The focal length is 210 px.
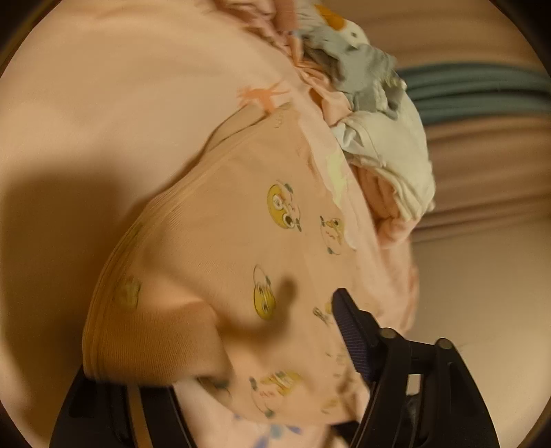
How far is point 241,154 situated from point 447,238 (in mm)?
1853

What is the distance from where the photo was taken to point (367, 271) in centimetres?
37.5

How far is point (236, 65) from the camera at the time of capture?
141 mm

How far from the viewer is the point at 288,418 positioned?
132 mm

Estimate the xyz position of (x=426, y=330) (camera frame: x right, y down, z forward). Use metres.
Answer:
(0.972, 0.606, 1.009)

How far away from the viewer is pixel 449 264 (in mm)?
1179

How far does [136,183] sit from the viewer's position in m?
0.08

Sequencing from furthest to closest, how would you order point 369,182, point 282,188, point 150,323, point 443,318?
point 443,318, point 369,182, point 282,188, point 150,323

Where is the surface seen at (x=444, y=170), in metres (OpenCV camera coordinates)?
(1.089, -0.421, 0.993)

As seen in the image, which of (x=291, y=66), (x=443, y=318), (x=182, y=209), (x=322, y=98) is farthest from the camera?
(x=443, y=318)

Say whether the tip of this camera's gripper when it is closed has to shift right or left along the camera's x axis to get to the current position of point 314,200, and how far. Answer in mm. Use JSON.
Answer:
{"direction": "right", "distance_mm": 40}

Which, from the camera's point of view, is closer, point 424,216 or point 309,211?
point 309,211

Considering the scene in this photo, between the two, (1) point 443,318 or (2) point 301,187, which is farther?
(1) point 443,318

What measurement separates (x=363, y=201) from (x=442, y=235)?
156.9cm

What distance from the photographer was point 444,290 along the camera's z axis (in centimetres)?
109.5

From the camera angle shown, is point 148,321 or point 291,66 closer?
point 148,321

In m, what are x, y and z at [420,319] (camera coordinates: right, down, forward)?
(0.964, 0.552, 1.087)

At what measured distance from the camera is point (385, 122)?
0.35m

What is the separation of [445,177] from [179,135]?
5.009 ft

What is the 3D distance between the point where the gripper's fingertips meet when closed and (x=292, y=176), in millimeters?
99

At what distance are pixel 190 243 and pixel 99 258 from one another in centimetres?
4.3

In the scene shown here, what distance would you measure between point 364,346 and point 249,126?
162 mm

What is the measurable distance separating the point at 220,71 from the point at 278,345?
0.695 feet

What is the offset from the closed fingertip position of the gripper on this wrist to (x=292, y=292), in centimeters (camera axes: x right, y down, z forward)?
(1.3, 0.6, 1.9)

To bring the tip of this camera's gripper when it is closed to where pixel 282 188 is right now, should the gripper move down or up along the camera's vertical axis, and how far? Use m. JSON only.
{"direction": "up", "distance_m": 0.072}

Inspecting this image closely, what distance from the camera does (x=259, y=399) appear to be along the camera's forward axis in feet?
0.37

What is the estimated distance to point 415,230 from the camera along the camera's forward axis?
1436 mm
